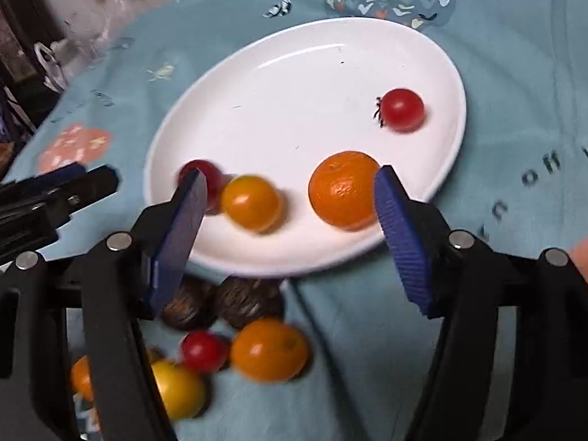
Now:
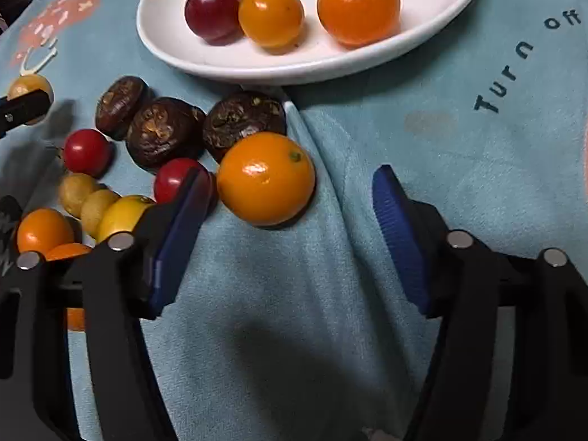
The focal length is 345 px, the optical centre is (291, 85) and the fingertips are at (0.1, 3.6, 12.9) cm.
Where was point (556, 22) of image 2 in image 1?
[534, 175]
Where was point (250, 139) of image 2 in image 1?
[253, 326]
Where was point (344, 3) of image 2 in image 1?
[325, 197]
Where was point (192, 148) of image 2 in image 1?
[210, 318]
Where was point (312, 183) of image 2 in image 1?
[306, 358]
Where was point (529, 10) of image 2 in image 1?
[509, 160]
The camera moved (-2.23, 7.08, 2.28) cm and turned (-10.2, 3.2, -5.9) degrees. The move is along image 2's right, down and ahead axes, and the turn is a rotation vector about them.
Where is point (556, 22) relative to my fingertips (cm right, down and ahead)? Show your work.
Match in image 1: (534, 175)
Lens distortion: too large to triangulate
Depth by eye ≈ 14.7 cm
Right of the camera ≈ 14.6 cm
Down from the camera ≈ -3.5 cm
From the fingertips = (right, down, depth) - fingertips = (14.6, -3.5, 14.7) - (0.1, 3.6, 12.9) = (14.5, -7.1, 1.8) cm
Between the fingers? no
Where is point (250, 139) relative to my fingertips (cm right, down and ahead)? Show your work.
Match in image 1: (253, 326)
Lens distortion: too large to triangulate
Depth by eye ≈ 13.5 cm
Right of the camera = (x - centre x) · depth / focal length = (250 - 291) · 13.5 / 345 = -1.6 cm
Down from the camera = (y - centre y) · depth / focal length = (139 - 85) · 13.5 / 345 = 2.1 cm
From the fingertips = (right, down, depth) - fingertips = (-1.6, 2.1, 13.5) - (0.1, 3.6, 12.9) = (-1.7, -1.5, 0.6) cm
Between the fingers? maybe
